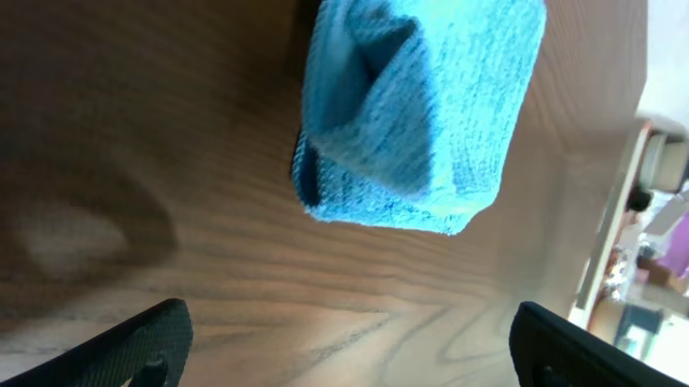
Operator: How big is the depth gap between pixel (621, 100) and pixel (537, 324)?
Robot: approx. 56.8cm
